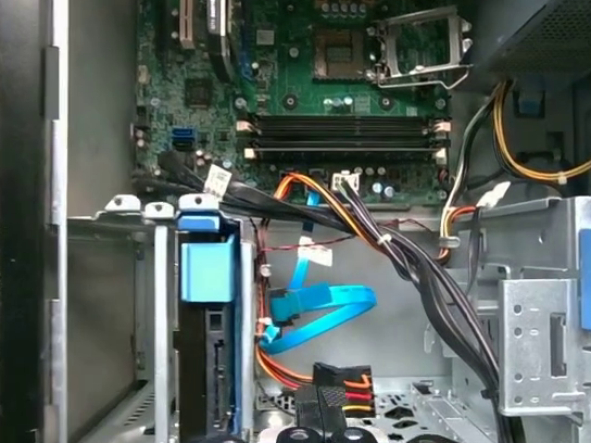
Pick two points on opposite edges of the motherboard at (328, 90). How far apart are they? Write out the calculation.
Real span ~ 24.2 cm
Endpoints: (137, 87), (446, 92)
Apparent span = sqrt((446 - 137)**2 + (92 - 87)**2) = 309 px
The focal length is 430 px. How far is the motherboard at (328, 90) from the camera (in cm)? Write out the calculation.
Depth = focal length * real span / apparent span = 430 * 24.2 / 309 = 33.7 cm
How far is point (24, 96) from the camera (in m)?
0.176
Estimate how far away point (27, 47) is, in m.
0.176
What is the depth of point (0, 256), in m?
0.175
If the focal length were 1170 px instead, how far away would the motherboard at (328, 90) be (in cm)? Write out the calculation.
Depth = focal length * real span / apparent span = 1170 * 24.2 / 309 = 91.6 cm
